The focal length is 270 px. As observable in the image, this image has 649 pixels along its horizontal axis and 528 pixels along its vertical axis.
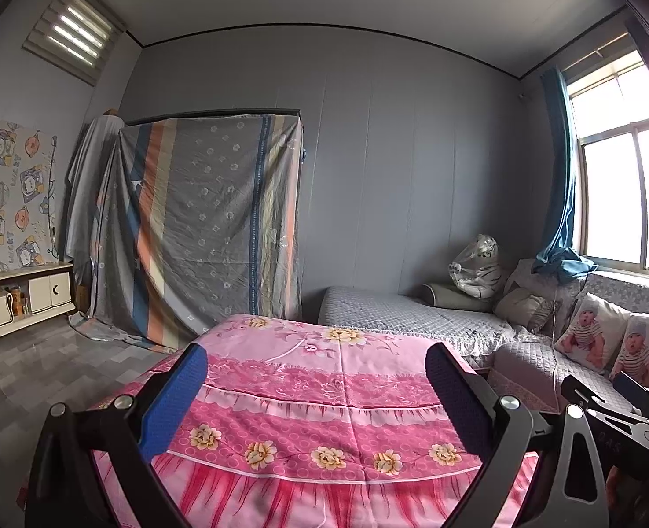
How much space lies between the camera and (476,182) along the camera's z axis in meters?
2.079

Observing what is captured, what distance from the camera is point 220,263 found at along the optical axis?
1.611 m

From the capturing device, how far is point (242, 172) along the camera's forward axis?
1.564 meters

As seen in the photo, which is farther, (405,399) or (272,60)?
(272,60)

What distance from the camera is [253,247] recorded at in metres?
1.605

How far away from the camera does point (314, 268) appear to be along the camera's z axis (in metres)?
2.152

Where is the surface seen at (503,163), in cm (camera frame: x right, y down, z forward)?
(172.1, -96.9, 204.9)

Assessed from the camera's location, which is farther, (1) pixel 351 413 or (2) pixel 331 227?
(2) pixel 331 227

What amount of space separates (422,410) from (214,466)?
0.364 metres

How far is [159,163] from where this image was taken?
1.547 metres

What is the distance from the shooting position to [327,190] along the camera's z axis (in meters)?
2.092

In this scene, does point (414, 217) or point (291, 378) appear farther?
point (414, 217)

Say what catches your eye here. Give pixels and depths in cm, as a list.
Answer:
- striped sheet (203,245): 160.3 cm
- pink flowered cloth (331,391): 48.0 cm

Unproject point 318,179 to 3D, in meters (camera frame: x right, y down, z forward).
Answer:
(-0.044, -0.672, 2.081)

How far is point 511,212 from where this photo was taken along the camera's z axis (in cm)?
209.0

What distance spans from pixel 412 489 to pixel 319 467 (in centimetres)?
12.3

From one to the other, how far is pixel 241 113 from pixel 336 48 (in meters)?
1.281

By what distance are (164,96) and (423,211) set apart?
2720 mm
